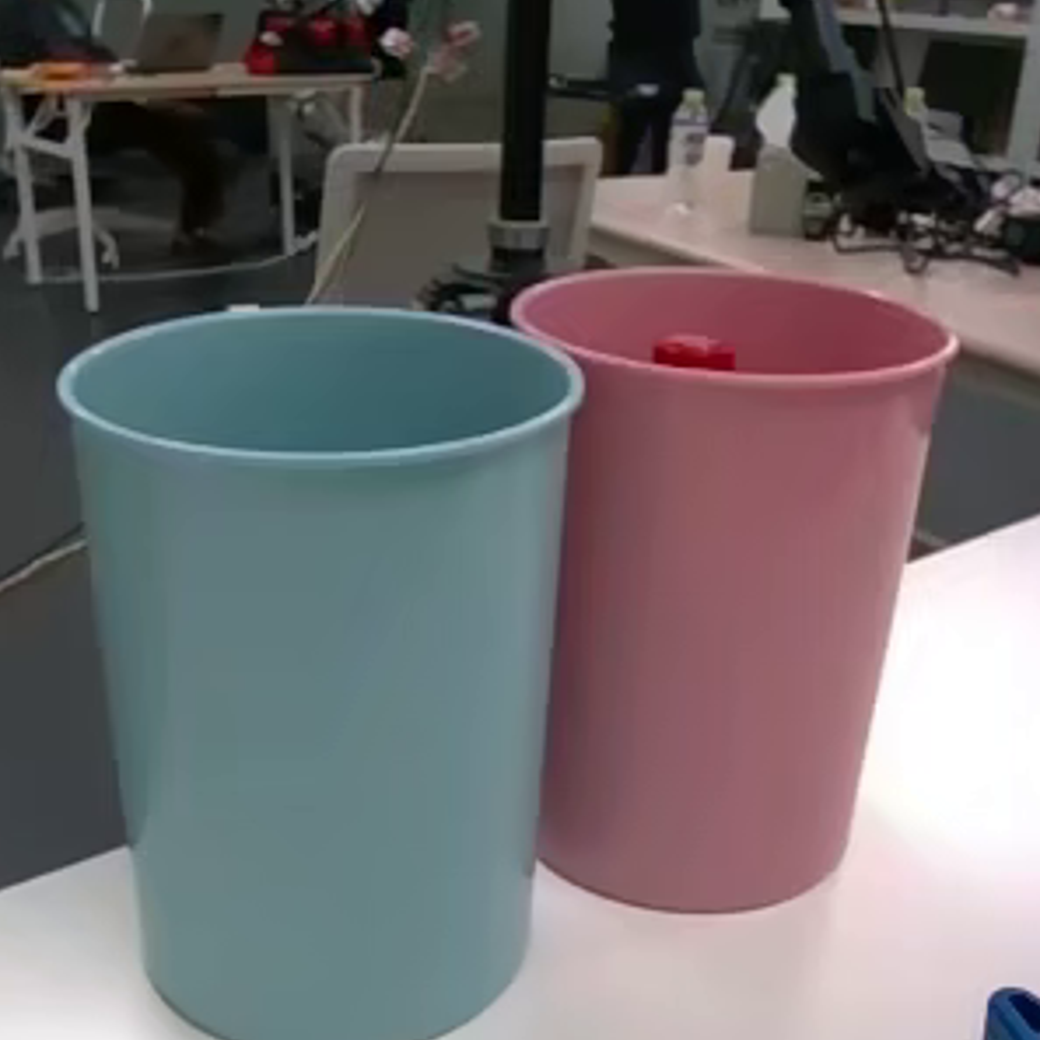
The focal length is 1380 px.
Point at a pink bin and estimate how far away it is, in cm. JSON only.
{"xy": [716, 576], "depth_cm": 47.8}
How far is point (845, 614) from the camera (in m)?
0.499
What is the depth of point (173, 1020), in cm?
49.2
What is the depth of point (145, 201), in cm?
561.1
